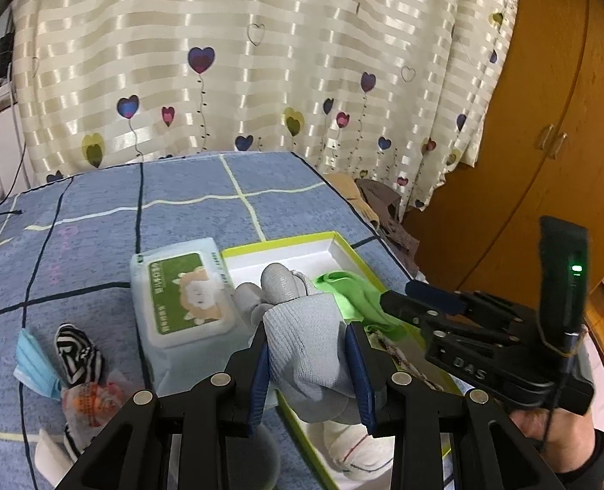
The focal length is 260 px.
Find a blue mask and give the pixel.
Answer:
[32, 364]

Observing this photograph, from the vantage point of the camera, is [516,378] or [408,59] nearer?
[516,378]

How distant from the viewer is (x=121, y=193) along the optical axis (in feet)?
1.18

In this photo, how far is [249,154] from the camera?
0.54m

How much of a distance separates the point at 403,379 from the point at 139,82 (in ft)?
1.90

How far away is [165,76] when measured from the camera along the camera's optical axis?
1.338 ft

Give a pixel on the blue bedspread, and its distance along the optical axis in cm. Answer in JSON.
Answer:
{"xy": [96, 239], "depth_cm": 27.9}

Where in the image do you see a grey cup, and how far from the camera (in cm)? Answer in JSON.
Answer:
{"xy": [248, 467], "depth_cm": 11.2}

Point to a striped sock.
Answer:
(73, 356)

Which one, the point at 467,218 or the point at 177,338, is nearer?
the point at 177,338

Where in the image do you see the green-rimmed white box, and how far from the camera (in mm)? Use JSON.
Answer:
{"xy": [305, 249], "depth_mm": 333}

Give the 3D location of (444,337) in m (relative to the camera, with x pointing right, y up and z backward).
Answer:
(0.081, -0.052, -0.128)

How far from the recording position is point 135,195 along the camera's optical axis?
364 mm

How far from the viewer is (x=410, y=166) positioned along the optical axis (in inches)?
33.73

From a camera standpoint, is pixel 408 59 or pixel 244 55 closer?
pixel 244 55

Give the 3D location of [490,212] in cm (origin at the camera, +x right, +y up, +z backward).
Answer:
(67.1, 13.0, -76.2)

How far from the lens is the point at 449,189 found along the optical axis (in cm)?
89.3

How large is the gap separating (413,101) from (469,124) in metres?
0.23

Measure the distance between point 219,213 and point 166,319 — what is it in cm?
23.4

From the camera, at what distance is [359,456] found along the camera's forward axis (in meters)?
0.14

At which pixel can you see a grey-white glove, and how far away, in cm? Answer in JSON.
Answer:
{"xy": [305, 339], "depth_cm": 10.1}

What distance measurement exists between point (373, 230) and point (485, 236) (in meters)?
0.68

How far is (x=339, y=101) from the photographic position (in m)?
0.64
